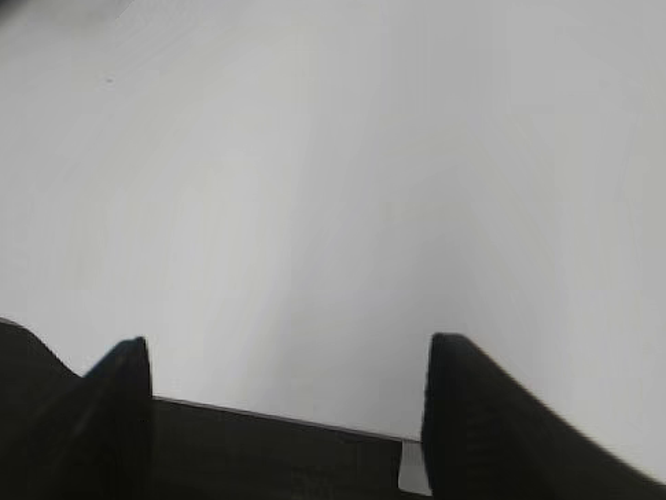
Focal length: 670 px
Depth of the point at (x=444, y=375) from the viewer?
a. 10.9 cm
b. 5.8 cm

a

In terms of depth, which comes first from the camera: the point at (x=113, y=366) or the point at (x=62, y=276)?
a. the point at (x=113, y=366)
b. the point at (x=62, y=276)

a

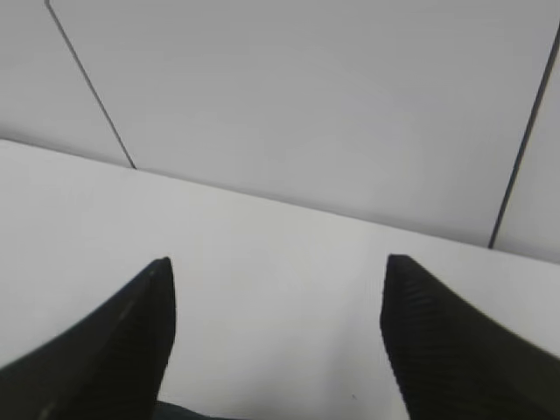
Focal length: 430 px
Depth of the point at (x=437, y=232) from the viewer?
a. 65.7 cm
b. 42.3 cm
c. 17.5 cm
d. 27.2 cm

b

In terms of depth, which comes first from the camera: the point at (x=60, y=360) or the point at (x=186, y=360)?
a. the point at (x=60, y=360)
b. the point at (x=186, y=360)

a

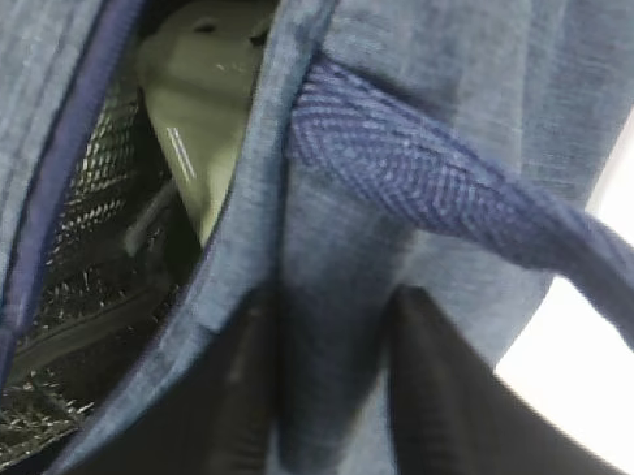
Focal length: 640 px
Depth of the point at (x=283, y=387) from the viewer?
a. 17.8 cm
b. 11.9 cm

b

In terms of depth, which comes first from the camera: the point at (x=600, y=443) or the point at (x=406, y=292)?
a. the point at (x=600, y=443)
b. the point at (x=406, y=292)

b

